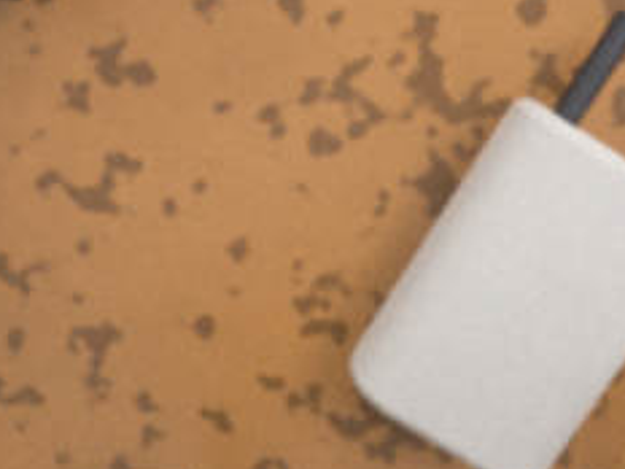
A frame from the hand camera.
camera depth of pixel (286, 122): 12.6 cm.
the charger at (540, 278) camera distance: 10.3 cm.
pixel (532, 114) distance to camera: 10.1 cm.
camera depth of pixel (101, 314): 14.0 cm.
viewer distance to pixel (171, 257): 13.5 cm.
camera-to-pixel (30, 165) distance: 13.6 cm.
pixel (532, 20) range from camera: 11.5 cm.
